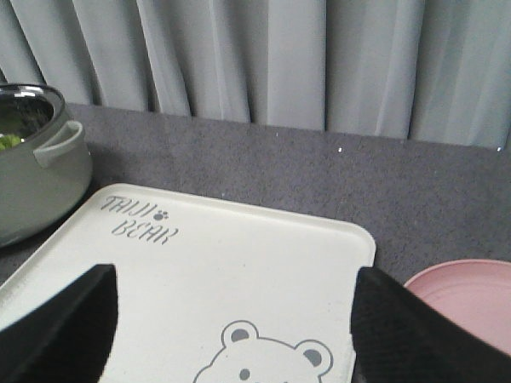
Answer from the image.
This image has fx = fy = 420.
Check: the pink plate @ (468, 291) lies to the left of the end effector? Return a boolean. false
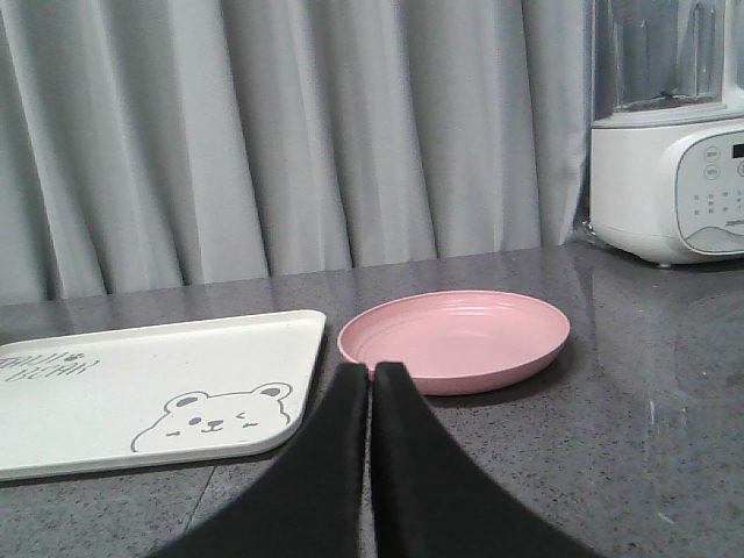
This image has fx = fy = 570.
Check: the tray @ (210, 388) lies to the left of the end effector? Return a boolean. true
